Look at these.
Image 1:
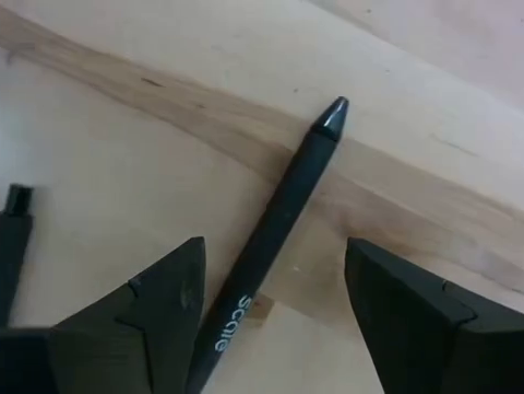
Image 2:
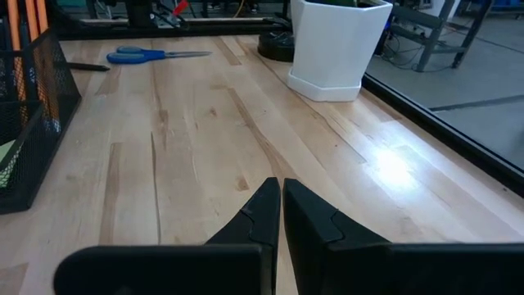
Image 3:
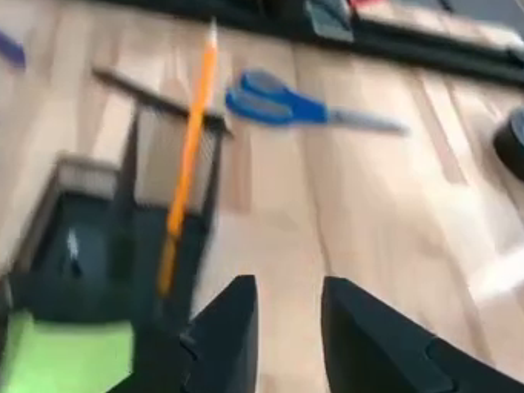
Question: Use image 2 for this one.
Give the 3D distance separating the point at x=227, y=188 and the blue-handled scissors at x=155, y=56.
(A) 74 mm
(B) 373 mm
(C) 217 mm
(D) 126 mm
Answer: (B) 373 mm

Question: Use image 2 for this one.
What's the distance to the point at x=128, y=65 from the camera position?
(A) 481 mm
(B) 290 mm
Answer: (A) 481 mm

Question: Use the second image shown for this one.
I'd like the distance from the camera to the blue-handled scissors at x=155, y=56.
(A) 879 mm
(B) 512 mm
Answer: (B) 512 mm

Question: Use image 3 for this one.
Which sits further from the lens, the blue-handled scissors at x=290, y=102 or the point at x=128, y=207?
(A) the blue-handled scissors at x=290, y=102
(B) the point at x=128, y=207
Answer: (A) the blue-handled scissors at x=290, y=102

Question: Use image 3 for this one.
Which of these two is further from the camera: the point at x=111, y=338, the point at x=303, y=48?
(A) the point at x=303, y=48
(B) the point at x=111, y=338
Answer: (A) the point at x=303, y=48

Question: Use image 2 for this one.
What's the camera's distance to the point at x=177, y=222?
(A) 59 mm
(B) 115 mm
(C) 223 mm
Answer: (C) 223 mm

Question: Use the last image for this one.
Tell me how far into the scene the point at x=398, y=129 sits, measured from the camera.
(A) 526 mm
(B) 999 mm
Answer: (A) 526 mm

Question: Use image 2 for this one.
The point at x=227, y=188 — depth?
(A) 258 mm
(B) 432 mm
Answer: (A) 258 mm

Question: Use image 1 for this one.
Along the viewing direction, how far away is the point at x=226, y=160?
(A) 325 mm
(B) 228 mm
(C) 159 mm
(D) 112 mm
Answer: (D) 112 mm

